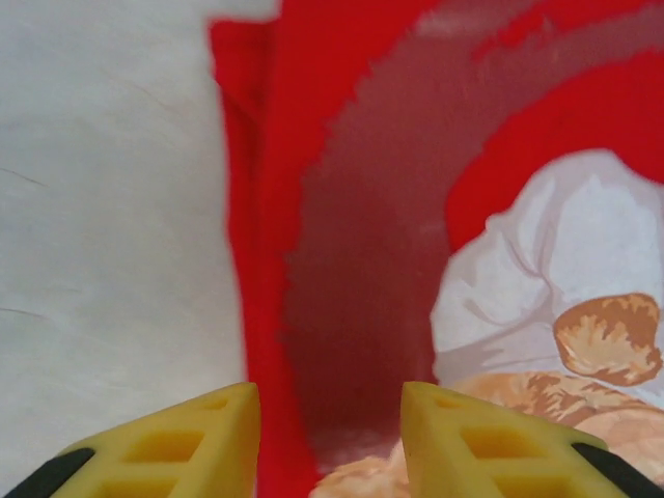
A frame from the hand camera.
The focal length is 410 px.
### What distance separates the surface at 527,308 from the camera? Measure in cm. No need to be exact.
Somewhere near 11 centimetres.

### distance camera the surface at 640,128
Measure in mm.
About 112 millimetres.

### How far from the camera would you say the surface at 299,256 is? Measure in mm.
Depth: 132 millimetres.

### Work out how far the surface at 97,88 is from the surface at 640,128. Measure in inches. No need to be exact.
They're about 7 inches apart.

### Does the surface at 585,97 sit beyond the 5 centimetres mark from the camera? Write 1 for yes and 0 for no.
1

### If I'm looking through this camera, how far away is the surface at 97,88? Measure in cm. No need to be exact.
About 16 centimetres from the camera.

